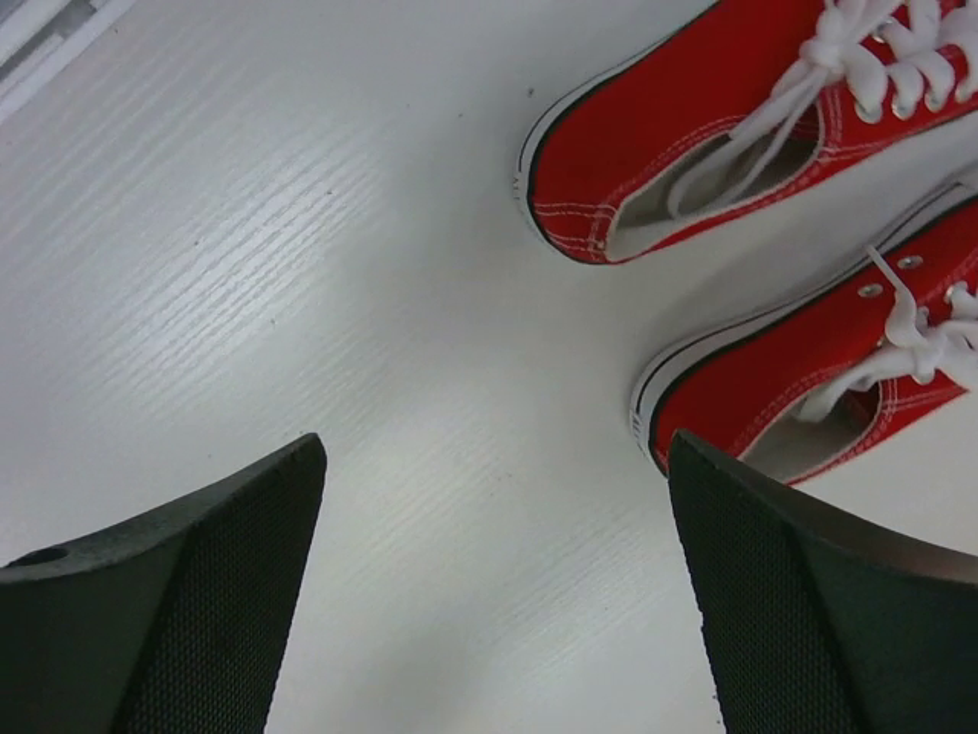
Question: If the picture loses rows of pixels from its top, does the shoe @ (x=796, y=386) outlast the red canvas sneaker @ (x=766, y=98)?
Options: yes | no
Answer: yes

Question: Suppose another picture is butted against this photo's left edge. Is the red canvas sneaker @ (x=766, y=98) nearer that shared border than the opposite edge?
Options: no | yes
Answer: no

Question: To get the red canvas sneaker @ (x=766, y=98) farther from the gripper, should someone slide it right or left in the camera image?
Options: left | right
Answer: right

